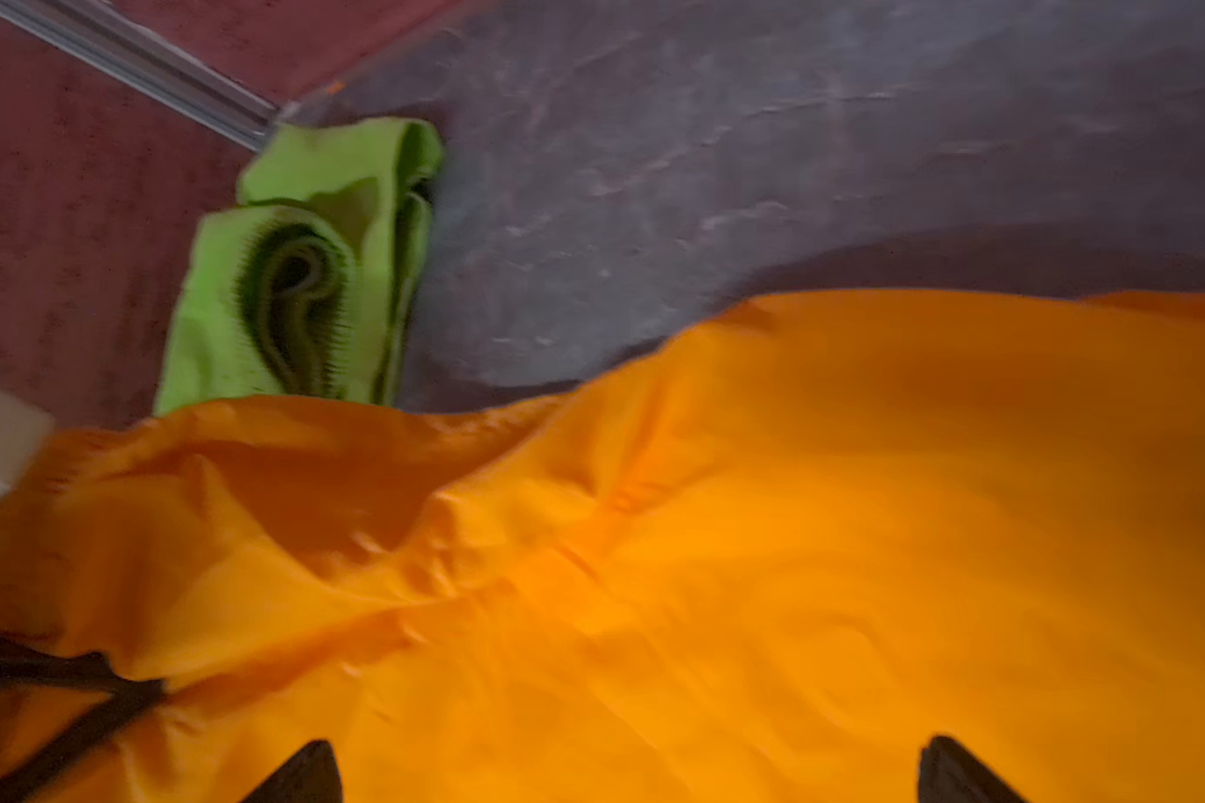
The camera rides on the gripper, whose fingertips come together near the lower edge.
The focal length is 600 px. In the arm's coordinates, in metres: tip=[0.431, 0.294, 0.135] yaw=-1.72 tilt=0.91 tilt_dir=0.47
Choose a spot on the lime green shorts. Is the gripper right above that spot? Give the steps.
Lime green shorts: at (306, 285)
Spot straight below the gripper: (817, 694)
Error right in the image ≈ -0.302 m
Error up in the image ≈ 0.203 m
Image right, in the arm's axes = (cos(yaw), sin(yaw)) = (cos(-1.72), sin(-1.72)) = (-0.149, -0.989)
Image up, in the arm's axes = (-sin(yaw), cos(yaw)) = (0.989, -0.149)
Move = error right * image right + error up * image up = -0.302 * (-0.149, -0.989) + 0.203 * (0.989, -0.149) = (0.246, 0.268) m
New position = tip + move = (0.431, 0.294) + (0.246, 0.268) = (0.677, 0.562) m
Distance to move = sqrt(0.246^2 + 0.268^2) = 0.364 m
Lined up (within 0.02 m)? 0.364 >= 0.02, so no
